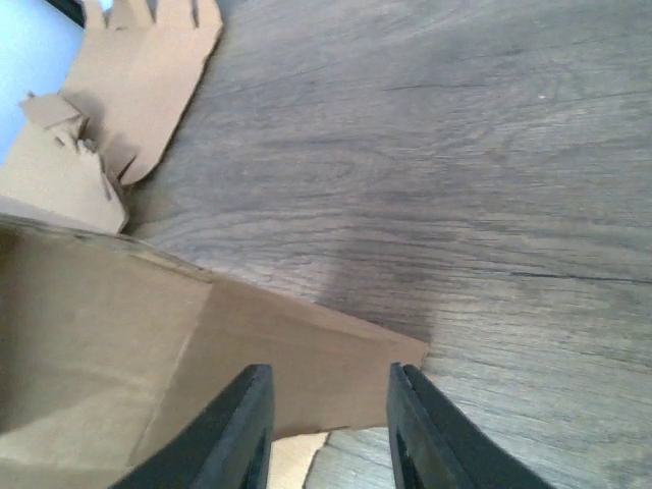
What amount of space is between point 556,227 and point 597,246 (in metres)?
0.022

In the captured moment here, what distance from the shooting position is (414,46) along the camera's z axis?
0.317 m

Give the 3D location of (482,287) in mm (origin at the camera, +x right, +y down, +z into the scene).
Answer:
(95, 26, 237)

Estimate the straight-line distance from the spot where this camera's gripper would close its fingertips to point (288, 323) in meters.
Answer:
0.035

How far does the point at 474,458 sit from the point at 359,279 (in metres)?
0.225

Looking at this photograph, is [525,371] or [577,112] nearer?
[525,371]

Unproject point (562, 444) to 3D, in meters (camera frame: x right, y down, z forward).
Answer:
(0.119, 0.100, 0.196)

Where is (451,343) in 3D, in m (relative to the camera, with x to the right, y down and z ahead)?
(0.076, 0.059, 0.237)

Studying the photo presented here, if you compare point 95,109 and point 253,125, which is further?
point 95,109

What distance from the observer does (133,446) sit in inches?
3.73

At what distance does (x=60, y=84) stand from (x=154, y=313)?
0.807 meters

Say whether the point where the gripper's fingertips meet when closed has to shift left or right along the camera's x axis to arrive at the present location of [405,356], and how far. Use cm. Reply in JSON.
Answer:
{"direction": "right", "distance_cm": 4.2}

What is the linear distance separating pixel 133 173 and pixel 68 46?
449mm

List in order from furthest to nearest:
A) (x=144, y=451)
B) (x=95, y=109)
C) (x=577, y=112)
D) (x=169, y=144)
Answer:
1. (x=95, y=109)
2. (x=169, y=144)
3. (x=577, y=112)
4. (x=144, y=451)

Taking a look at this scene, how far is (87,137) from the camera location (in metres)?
0.534

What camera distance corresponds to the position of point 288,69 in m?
0.386

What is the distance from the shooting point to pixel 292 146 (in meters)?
0.352

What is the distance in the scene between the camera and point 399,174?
0.947 feet

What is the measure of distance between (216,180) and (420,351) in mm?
260

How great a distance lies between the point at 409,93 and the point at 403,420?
0.274 meters

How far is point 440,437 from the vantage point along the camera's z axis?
62mm

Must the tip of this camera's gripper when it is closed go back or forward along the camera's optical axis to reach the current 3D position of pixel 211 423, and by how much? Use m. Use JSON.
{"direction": "back", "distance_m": 0.030}

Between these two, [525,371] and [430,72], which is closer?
[525,371]

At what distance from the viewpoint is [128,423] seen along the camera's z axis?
9.3cm

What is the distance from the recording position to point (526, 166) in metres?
0.245

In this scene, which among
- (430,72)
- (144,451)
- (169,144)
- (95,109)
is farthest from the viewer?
(95,109)

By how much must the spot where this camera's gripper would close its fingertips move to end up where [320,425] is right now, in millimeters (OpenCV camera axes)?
(-3, 39, 65)
